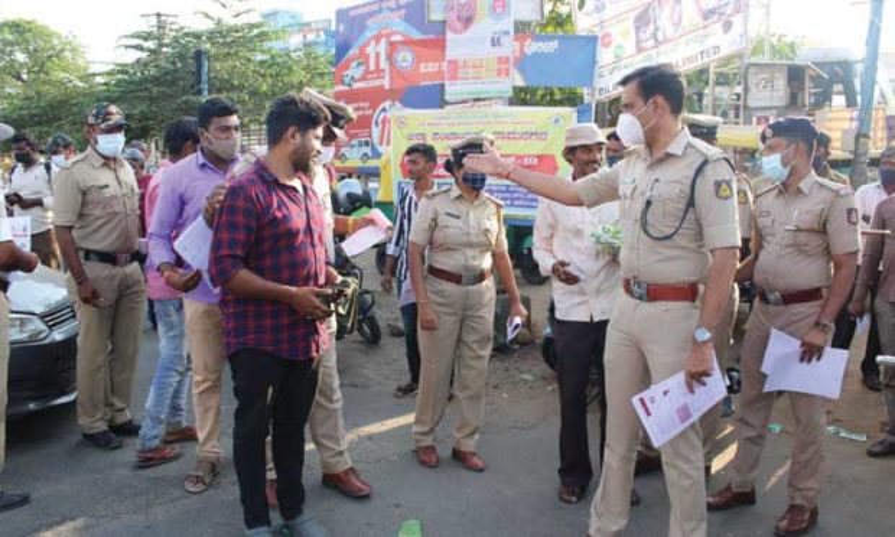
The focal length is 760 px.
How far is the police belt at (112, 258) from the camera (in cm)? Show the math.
Edges: (82, 256), (142, 259)
Real span ≈ 35.3 cm
Span in pixels = √((142 − 82)² + (259 − 256)²) = 60 px
Distance from the camera = focal length × real span / span in pixels = 760 × 35.3 / 60 = 447.1 cm
